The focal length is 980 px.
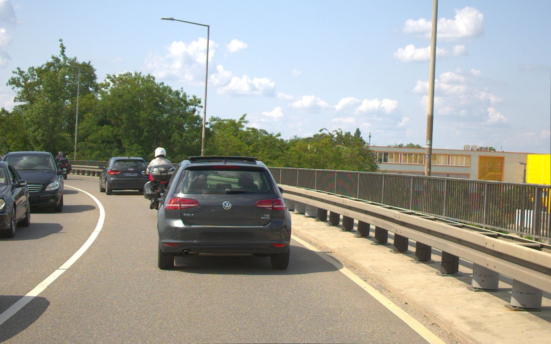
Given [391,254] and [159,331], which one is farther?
[391,254]

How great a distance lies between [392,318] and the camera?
9447mm

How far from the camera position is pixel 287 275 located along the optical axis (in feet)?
40.4

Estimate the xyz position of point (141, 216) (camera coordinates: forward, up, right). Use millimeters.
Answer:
(24214, -1174, -3244)

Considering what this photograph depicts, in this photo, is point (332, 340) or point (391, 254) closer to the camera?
point (332, 340)

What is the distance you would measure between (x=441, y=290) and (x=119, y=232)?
9.74 meters

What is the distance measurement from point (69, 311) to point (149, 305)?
0.88 meters

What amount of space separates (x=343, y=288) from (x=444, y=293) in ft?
4.44

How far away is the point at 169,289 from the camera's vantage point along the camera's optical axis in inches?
444

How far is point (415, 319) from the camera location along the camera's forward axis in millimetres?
9401

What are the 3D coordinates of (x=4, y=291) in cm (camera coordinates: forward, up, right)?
(1092, -136, -299)

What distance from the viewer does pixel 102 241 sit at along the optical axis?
56.1ft

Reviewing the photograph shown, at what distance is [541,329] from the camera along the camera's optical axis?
325 inches

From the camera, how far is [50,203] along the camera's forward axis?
81.6 feet

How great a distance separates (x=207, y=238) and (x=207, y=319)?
8.47 ft

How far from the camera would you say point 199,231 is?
11714mm

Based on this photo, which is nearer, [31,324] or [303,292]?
[31,324]

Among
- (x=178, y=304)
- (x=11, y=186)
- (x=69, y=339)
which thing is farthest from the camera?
(x=11, y=186)

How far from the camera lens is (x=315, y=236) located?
17818 millimetres

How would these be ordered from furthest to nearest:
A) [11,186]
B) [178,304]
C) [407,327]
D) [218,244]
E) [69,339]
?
[11,186]
[218,244]
[178,304]
[407,327]
[69,339]

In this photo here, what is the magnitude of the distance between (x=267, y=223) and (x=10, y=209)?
7.04 m

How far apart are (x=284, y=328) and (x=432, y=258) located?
183 inches

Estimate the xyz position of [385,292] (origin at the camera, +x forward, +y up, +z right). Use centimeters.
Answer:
(1111, -139, 126)
